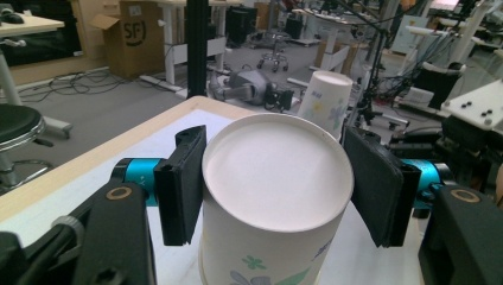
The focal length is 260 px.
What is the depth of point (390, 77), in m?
2.793
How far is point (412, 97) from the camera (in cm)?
249.0
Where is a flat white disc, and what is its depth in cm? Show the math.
Pixel: (277, 172)
Edges: (203, 172), (351, 172)
Size in pixels = 351 - 203 = 148 px
Actual size ≈ 5.2 cm
Distance from the camera = focal length · actual size / size in pixels = 260 · 5.2 / 148 = 9.1 cm
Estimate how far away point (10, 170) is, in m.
1.049
